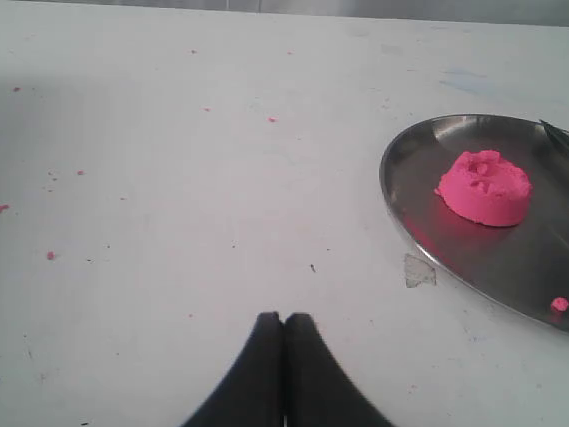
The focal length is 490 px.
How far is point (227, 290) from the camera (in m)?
0.302
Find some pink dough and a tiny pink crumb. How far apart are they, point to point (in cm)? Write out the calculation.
Pink dough: at (484, 189), depth ≈ 36.2 cm
Tiny pink crumb: at (560, 304), depth ≈ 31.7 cm
Offset across the image ≈ 8.1 cm
Depth offset = 36.2 - 31.7 = 4.5 cm
Straight-line distance = sqrt(offset across the image^2 + depth offset^2) = sqrt(8.1^2 + 4.5^2) = 9.3 cm
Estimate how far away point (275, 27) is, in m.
0.632
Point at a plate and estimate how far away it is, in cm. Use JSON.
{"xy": [529, 264], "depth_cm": 34.1}
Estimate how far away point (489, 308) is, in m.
0.311
